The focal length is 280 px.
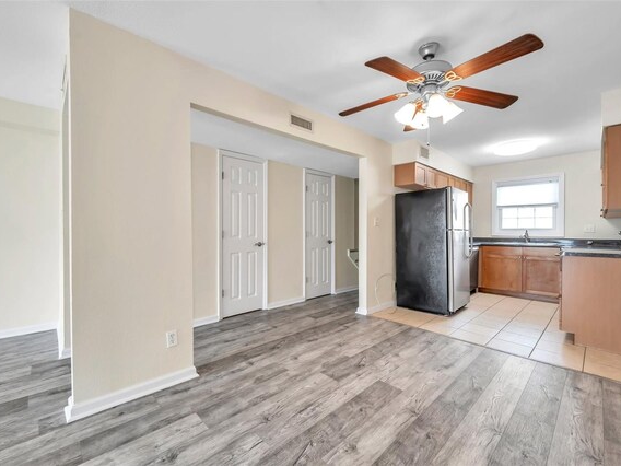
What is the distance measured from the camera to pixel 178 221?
2.05 metres

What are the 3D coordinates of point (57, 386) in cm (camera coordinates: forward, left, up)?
(199, 183, -111)

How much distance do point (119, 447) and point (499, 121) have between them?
441 centimetres

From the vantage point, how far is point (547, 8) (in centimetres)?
165

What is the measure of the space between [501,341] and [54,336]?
4.58 meters

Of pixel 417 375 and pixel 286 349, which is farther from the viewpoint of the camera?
pixel 286 349

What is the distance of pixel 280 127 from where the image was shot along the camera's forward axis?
8.79 feet

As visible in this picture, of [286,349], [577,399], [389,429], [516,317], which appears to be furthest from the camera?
[516,317]

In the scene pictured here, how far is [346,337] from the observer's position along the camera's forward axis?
9.80 ft

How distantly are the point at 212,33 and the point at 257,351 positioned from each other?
2.54 meters

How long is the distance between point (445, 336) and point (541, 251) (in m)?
2.78

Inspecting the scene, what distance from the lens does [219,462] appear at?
135 centimetres

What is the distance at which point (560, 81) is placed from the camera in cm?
245

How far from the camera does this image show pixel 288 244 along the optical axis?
4558 millimetres

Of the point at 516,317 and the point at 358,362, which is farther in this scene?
the point at 516,317

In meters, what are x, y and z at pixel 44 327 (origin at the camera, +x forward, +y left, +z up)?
(3.03, 2.94, -1.04)

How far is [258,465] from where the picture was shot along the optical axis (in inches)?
52.8

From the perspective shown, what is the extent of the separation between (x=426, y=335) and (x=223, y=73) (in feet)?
10.4

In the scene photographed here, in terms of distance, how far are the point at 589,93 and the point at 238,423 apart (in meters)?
3.96

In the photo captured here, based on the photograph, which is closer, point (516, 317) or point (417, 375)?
point (417, 375)

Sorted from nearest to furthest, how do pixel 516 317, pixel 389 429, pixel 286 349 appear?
pixel 389 429, pixel 286 349, pixel 516 317

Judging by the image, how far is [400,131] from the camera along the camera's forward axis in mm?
3675

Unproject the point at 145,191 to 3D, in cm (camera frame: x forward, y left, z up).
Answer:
(190, 113, 28)
